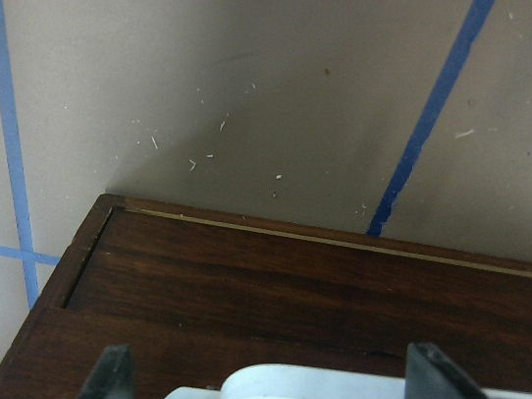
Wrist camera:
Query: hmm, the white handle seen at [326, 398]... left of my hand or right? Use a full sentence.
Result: Relative to my fingers, the white handle seen at [326, 398] is on my right.
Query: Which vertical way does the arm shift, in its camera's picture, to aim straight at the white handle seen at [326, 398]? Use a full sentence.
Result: Aiming the end effector at the white handle seen at [326, 398] requires, in the camera image, a move down.
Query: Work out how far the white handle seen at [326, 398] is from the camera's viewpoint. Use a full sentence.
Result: Relative to the camera, the white handle seen at [326, 398] sits at a depth of 16.3 cm.
